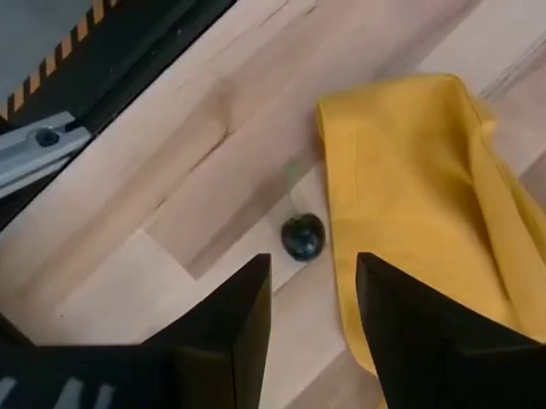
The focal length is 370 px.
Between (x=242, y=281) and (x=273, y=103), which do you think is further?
(x=273, y=103)

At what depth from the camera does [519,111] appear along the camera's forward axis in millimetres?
209

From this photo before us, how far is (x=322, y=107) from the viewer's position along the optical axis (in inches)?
7.08

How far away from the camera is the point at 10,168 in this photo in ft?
0.574

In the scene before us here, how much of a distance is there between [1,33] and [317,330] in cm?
24.0

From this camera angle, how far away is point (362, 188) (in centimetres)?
19.4

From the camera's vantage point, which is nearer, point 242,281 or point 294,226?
point 242,281

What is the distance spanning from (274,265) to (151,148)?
0.310ft

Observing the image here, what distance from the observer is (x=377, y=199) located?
19.6 centimetres

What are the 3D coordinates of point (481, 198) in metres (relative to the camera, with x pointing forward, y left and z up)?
(0.191, -0.110, 0.003)

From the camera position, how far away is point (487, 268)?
0.192m

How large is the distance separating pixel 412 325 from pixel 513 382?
0.026 meters

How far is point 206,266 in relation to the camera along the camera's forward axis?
0.210 metres

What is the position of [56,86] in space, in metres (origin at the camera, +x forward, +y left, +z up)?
(0.205, 0.119, 0.065)

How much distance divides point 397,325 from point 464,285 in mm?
149

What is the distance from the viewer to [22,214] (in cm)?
20.6

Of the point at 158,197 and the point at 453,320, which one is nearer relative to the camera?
the point at 453,320

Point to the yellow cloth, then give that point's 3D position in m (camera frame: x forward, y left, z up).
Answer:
(447, 194), at (0.196, -0.094, 0.005)
